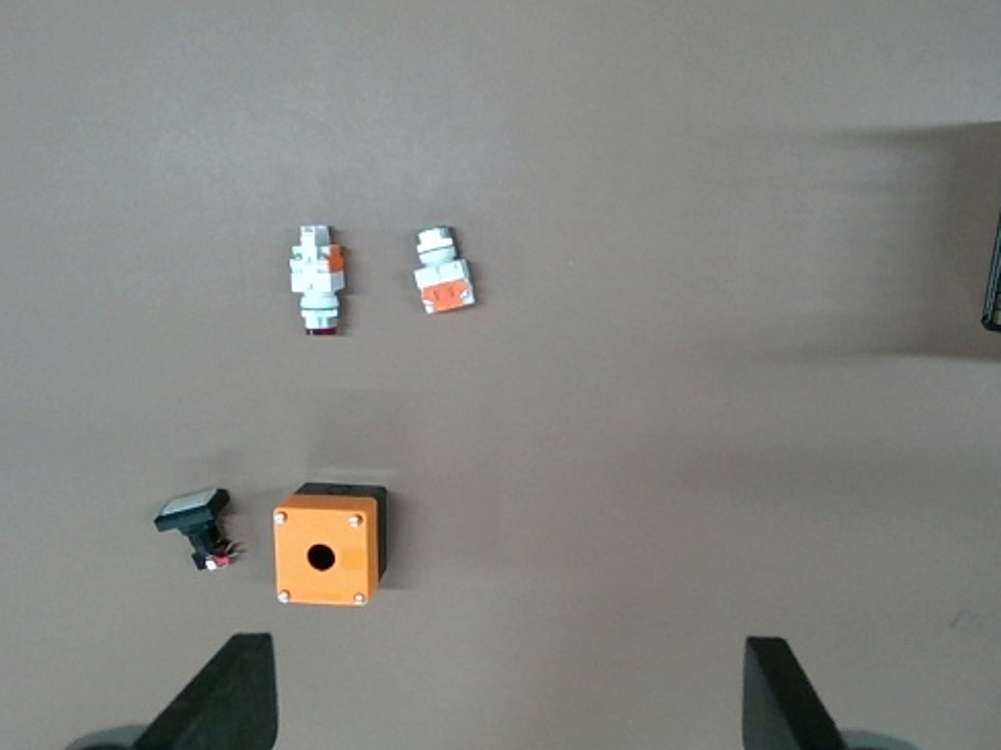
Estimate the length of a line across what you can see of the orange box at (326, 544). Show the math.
Actual size ~ 8.3 cm
Edge pixels: (276, 544), (385, 544)
Size in the image = 385 - 276 = 109 px
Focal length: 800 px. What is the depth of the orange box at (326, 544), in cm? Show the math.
Depth = focal length * actual size / size in the image = 800 * 8.3 / 109 = 60.9 cm
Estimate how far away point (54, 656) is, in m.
0.702
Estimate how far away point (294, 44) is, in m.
0.599
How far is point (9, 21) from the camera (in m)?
0.601
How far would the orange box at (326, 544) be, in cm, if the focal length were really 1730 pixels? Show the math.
Depth = focal length * actual size / size in the image = 1730 * 8.3 / 109 = 131.7 cm
